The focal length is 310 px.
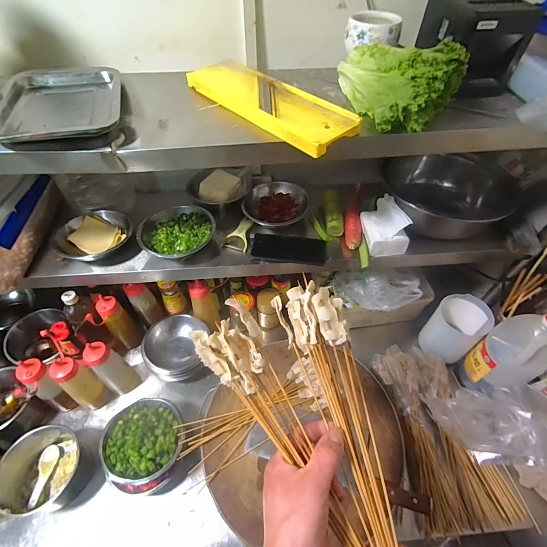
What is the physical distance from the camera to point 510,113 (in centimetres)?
52.4

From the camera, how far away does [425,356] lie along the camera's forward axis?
0.782m

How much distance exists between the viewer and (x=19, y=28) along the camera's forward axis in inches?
24.04

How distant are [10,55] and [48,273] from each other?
0.451 meters

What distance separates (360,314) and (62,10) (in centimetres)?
95.5

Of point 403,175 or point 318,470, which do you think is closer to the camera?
point 318,470

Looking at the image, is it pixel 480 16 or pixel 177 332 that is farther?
pixel 177 332

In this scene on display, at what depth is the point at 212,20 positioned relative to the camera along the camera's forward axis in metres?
0.631

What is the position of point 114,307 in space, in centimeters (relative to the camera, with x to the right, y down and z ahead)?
(-39.8, 8.6, 76.6)

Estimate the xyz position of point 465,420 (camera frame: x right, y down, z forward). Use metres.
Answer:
(0.394, 0.303, 0.632)

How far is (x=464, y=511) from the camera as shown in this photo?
0.622 m

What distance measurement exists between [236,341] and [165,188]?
0.738m

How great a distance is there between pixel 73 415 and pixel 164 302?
1.145 feet

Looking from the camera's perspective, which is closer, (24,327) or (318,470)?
(318,470)

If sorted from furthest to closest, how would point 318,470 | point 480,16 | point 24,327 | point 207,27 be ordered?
point 24,327, point 207,27, point 480,16, point 318,470

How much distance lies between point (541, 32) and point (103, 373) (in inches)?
45.16

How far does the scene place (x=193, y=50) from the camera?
66.5cm

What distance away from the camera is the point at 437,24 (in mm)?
547

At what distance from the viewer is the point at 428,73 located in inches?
17.18

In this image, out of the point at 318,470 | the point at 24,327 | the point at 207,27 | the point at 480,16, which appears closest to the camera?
the point at 318,470

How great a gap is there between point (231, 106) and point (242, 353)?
1.423 feet

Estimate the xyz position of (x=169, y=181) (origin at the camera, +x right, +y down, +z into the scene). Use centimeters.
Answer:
(-31.1, -27.6, 91.8)

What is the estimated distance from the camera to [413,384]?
728 mm
